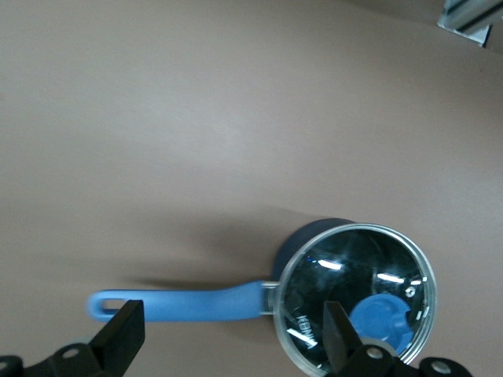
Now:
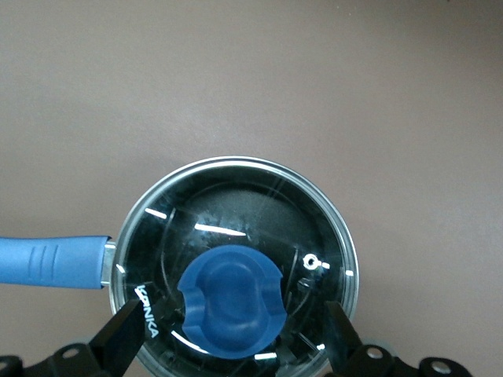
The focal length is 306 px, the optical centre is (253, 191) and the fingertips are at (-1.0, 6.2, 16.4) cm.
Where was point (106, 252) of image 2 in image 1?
[264, 291]
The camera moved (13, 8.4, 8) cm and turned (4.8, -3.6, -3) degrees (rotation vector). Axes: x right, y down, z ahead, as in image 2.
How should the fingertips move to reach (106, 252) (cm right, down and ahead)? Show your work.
Match in image 1: (264, 291)
Lens distortion: small
With the camera's turn undone = (264, 291) rotated by (-4.8, 3.6, 3) degrees = (278, 322)
Parallax in x = 278 - 106 = 172 px
Pixels from centre = 278 - 253 = 25 px
Depth = (focal length * move right - pixels from centre * move ahead) / parallax = (306 * 13 - 25 * 8) / 172 = (3978 - 200) / 172 = 3778 / 172 = 22.0 cm
Right of the camera = (x - centre x) * depth / focal length = (106 - 253) * 22.0 / 306 = -10.6 cm
Down from the camera = (y - centre y) * depth / focal length = (252 - 191) * 22.0 / 306 = 4.4 cm
Offset = (right, down, depth) - fingertips = (-10.6, 4.4, 22.0) - (-1.0, 6.2, 16.4) = (-9.6, -1.8, 5.6) cm
Between the fingers? no
